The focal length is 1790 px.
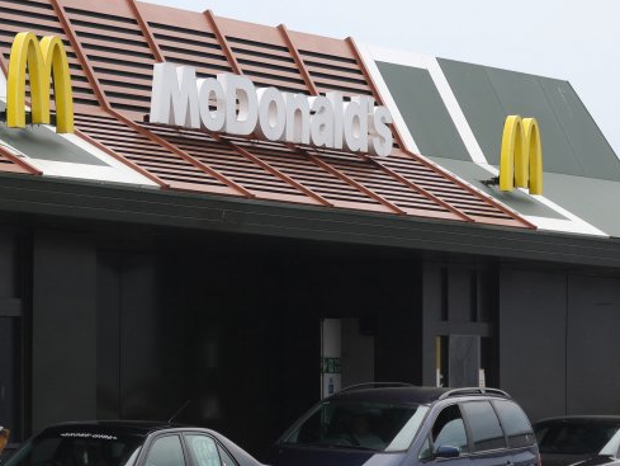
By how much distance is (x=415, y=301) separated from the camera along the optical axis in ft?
78.9

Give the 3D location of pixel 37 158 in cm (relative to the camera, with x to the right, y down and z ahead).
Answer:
(-286, -78, 1901)

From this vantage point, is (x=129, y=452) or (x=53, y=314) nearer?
(x=129, y=452)

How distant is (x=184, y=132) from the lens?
22.4m

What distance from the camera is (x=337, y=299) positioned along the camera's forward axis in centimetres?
2479

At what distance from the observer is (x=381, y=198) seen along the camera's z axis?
2269cm

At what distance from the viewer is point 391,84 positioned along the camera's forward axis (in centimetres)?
2732

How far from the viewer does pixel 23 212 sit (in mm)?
17864

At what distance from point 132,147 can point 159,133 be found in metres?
1.12

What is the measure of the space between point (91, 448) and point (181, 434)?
92 centimetres

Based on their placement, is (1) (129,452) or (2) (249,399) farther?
(2) (249,399)

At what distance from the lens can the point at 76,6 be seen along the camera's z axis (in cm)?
2308

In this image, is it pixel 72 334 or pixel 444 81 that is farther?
pixel 444 81

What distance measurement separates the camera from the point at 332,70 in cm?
2647

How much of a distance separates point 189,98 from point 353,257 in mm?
3449

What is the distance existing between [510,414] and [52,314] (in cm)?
532

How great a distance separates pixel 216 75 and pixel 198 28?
81.0 inches

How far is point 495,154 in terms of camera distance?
28.2 meters

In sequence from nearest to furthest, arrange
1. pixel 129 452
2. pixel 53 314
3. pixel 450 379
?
1. pixel 129 452
2. pixel 53 314
3. pixel 450 379

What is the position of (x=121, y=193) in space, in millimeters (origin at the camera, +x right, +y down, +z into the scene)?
(-1939, -403, 18535)

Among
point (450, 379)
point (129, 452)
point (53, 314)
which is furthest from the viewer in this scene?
point (450, 379)

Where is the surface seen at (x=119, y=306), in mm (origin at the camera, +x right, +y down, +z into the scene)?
(-2394, 928, 22699)

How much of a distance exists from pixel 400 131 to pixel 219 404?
17.0ft
